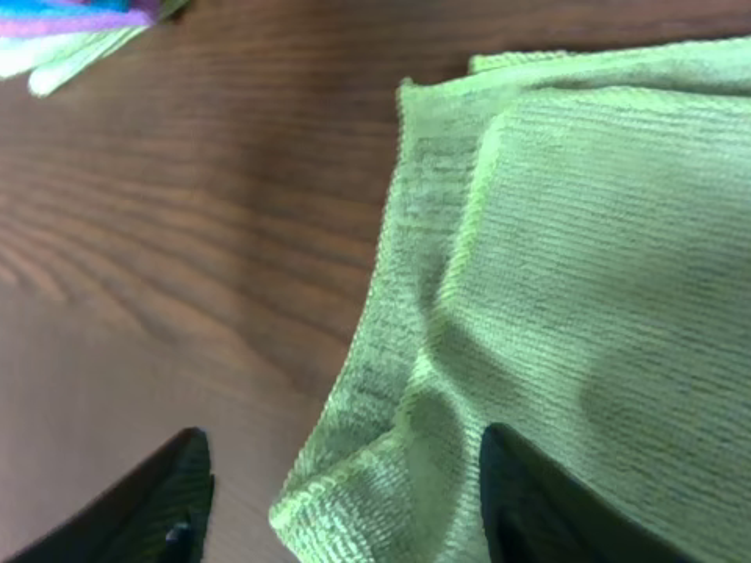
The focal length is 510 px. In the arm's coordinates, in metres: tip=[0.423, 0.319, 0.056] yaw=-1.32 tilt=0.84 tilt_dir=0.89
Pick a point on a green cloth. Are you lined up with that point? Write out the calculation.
Green cloth: pixel (603, 305)
Spot straight below the gripper: (404, 450)
Error right in the picture ~ 0.043 m
Error up in the picture ~ 0.032 m
Picture right, in the arm's axes = (cos(yaw), sin(yaw)) = (cos(-1.32), sin(-1.32)) = (0.248, -0.969)
Picture up, in the arm's axes = (-sin(yaw), cos(yaw)) = (0.969, 0.248)
Move = error right * picture right + error up * picture up = 0.043 * (0.248, -0.969) + 0.032 * (0.969, 0.248) = (0.042, -0.034) m
New position = tip + move = (0.423, 0.319) + (0.042, -0.034) = (0.465, 0.285) m
Length of the move = sqrt(0.042**2 + (-0.034)**2) = 0.054 m
Lined up (within 0.02 m)? 0.054 >= 0.02, so no
